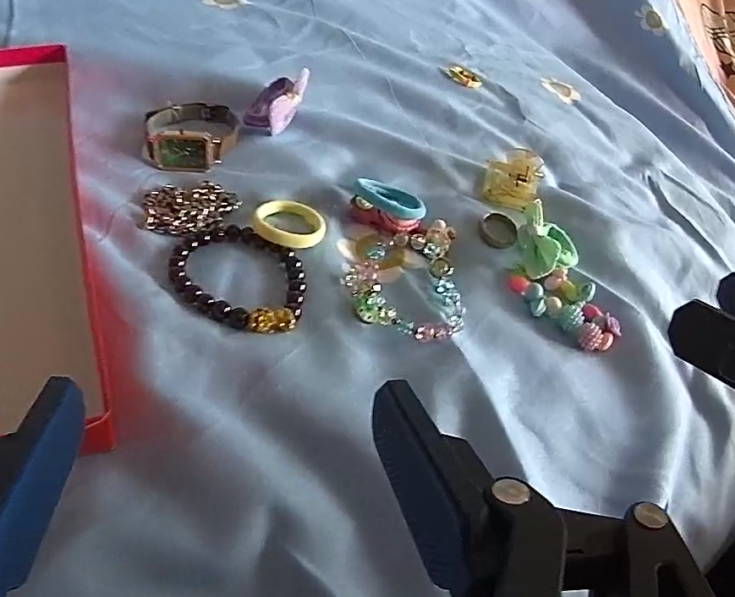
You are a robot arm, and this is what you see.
The camera sees the surface at (622, 52) at a depth of 58.5 centimeters.
The distance from the camera to the surface at (372, 462) is 18.2 centimeters.
Depth-wise, of the surface at (331, 190) and the surface at (412, 575), the nearer is the surface at (412, 575).
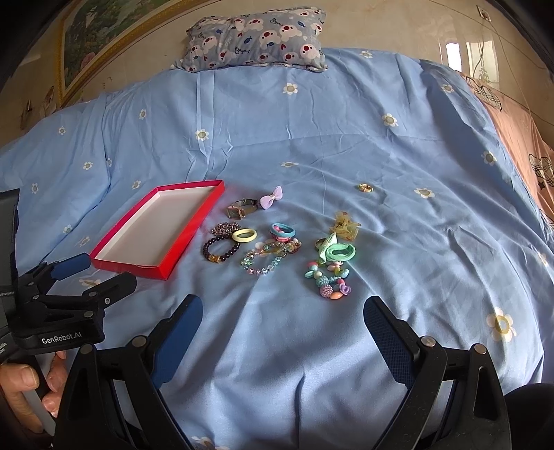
The camera sees the surface at (287, 288) at a depth of 22.5 centimeters.
The distance from the camera to the surface at (188, 273) is 26.4 centimeters.
Depth-wise, of the surface at (160, 202) and the surface at (218, 258), the nearer is the surface at (218, 258).
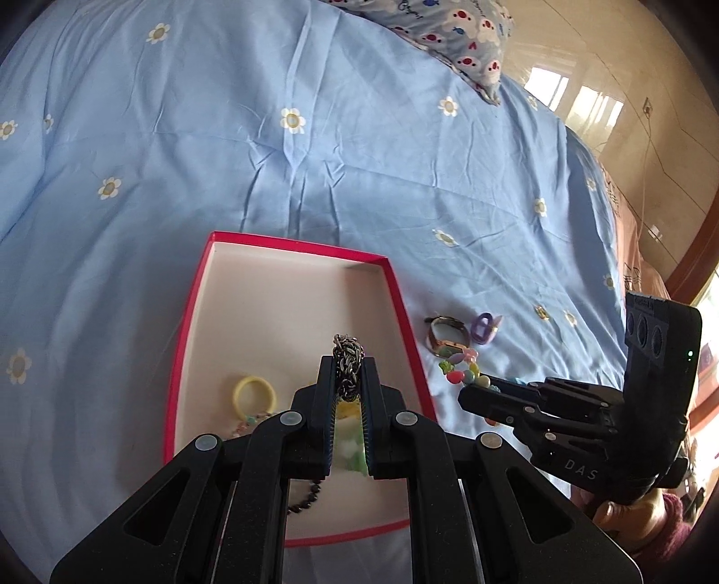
The camera sees the surface at (210, 84) at a depth of 30.4 centimeters.
The distance from the camera to the surface at (533, 246) is 53.4 centimeters.
Depth-wise, of the surface at (328, 279) and the surface at (397, 173), the nearer is the surface at (328, 279).
